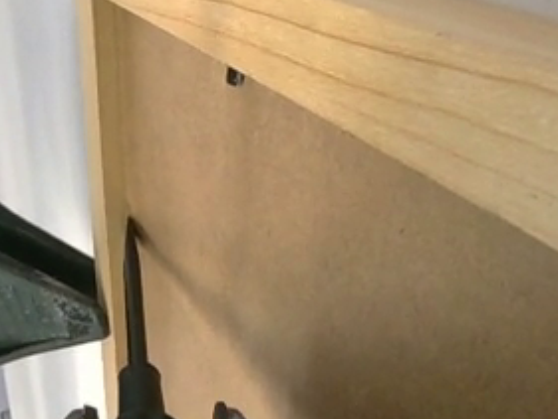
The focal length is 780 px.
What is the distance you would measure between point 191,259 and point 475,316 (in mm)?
99

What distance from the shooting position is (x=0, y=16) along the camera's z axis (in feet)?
1.216

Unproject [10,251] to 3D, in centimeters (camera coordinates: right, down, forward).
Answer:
(-8.4, 1.3, 23.8)

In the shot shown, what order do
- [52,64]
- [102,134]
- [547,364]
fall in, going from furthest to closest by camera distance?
[52,64], [102,134], [547,364]

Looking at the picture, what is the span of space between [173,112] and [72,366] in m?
0.234

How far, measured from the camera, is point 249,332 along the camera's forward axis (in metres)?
0.174

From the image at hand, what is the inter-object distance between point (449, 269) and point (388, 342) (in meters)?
0.023

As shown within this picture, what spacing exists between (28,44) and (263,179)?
0.694 ft

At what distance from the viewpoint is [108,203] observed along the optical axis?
8.50 inches

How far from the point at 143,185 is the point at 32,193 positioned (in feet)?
0.636

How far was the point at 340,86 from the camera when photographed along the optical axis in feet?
0.354

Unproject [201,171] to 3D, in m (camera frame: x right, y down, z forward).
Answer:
(-0.018, -0.008, 0.177)

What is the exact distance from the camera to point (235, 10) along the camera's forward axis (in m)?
0.128

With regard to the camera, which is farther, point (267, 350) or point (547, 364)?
point (267, 350)

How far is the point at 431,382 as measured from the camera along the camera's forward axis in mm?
119

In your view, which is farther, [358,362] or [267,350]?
[267,350]

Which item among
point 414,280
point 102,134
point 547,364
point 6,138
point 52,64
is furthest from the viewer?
point 6,138

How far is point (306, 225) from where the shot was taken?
0.466ft

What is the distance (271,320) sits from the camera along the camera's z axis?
163mm

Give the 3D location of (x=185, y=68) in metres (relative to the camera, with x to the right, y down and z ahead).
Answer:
(-0.020, -0.030, 0.171)

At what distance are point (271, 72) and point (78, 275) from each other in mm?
142

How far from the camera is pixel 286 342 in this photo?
15.9cm

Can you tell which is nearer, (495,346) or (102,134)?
(495,346)
